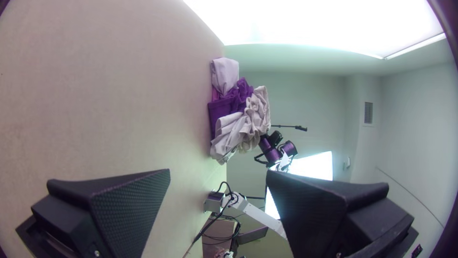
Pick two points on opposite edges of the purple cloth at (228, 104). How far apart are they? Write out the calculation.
Real size ≈ 19.9 cm
Edge pixels: (209, 121), (249, 86)
Size in pixels = sqrt((249 - 209)^2 + (121 - 86)^2) = 53 px
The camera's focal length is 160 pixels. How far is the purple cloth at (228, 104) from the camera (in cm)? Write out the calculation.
Distance from the camera = focal length * real size / size in pixels = 160 * 19.9 / 53 = 60.1 cm
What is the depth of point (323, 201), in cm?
5.2
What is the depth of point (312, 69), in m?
1.530
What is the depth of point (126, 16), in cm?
19.3
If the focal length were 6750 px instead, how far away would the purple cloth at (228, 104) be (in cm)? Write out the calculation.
Distance from the camera = focal length * real size / size in pixels = 6750 * 19.9 / 53 = 2534.4 cm
